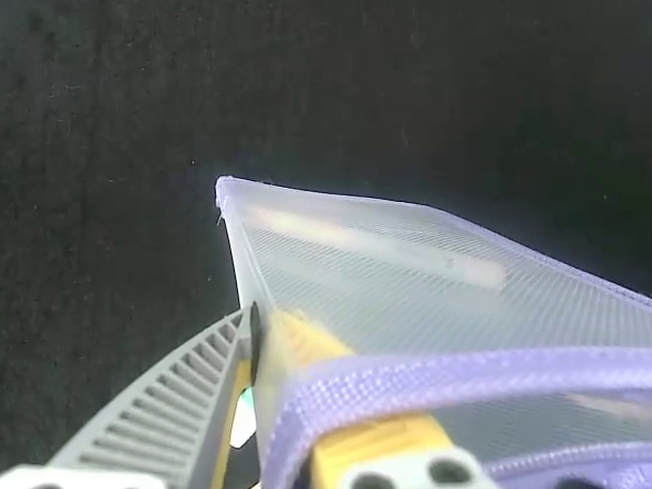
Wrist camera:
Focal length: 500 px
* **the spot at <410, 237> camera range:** 0.26 m
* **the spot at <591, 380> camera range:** 0.12 m
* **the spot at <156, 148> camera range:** 0.29 m
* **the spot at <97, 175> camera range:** 0.28 m
